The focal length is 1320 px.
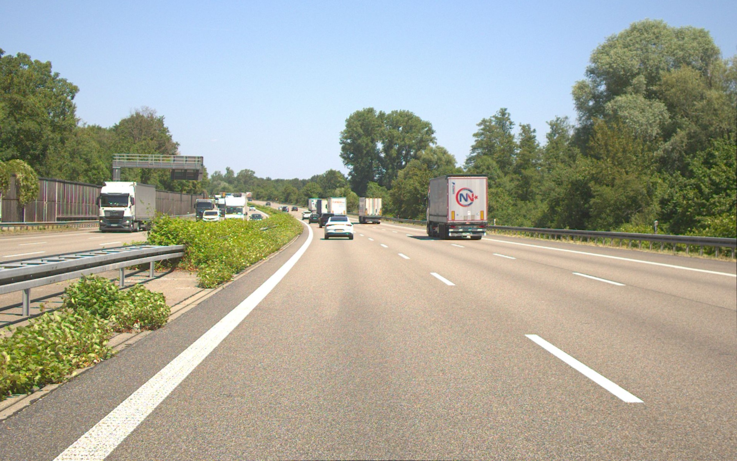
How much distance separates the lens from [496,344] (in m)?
15.6

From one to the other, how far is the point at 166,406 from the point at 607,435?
351 cm

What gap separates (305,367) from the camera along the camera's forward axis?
13252mm

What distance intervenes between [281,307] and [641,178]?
60.8 metres

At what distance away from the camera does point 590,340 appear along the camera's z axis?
16265 mm

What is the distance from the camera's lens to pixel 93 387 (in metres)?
11.6

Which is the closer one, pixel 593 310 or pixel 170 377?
pixel 170 377

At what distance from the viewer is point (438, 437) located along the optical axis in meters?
9.10

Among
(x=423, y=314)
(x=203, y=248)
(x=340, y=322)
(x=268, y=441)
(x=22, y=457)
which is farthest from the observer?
(x=203, y=248)

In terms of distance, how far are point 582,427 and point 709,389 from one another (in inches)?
104

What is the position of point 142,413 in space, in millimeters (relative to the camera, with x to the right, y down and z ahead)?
(-1707, 1420, 10054)

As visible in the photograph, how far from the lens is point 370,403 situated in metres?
10.7

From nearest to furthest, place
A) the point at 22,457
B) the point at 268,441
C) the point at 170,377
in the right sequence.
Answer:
the point at 22,457
the point at 268,441
the point at 170,377

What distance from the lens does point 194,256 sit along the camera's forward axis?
3353 centimetres

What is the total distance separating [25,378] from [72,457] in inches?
114

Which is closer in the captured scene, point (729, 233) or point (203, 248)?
point (203, 248)

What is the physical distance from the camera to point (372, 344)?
15490 mm

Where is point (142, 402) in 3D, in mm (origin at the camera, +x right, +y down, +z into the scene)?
(-1799, 1412, 10602)

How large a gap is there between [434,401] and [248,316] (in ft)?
29.8

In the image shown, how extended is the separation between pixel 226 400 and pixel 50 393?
1.68 m

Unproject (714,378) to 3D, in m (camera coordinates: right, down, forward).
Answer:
(3.31, 1.44, 12.51)

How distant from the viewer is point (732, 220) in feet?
167

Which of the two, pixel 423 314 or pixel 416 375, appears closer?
pixel 416 375
